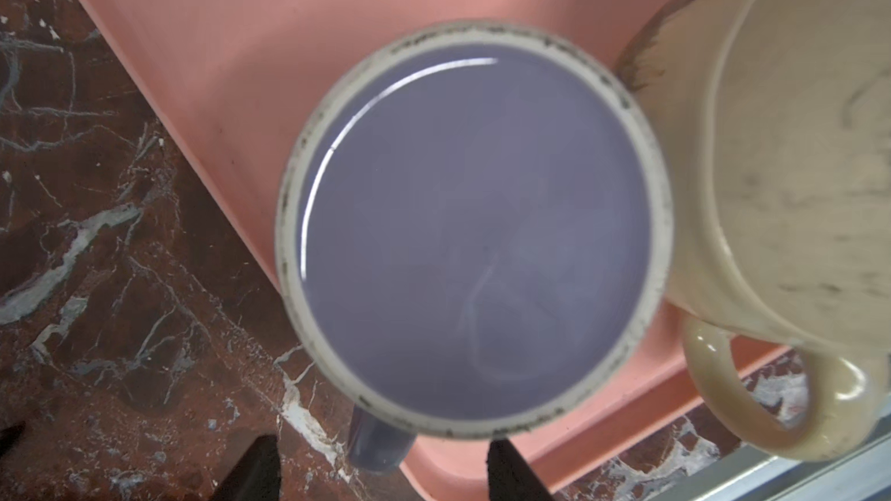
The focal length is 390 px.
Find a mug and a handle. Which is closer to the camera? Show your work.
Mug: at (473, 218), depth ≈ 7.3 cm
Handle: at (842, 401), depth ≈ 9.9 cm
Comparison: 7.3 < 9.9
Answer: mug
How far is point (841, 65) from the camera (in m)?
0.069
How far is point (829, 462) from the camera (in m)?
0.172
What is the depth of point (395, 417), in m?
0.077
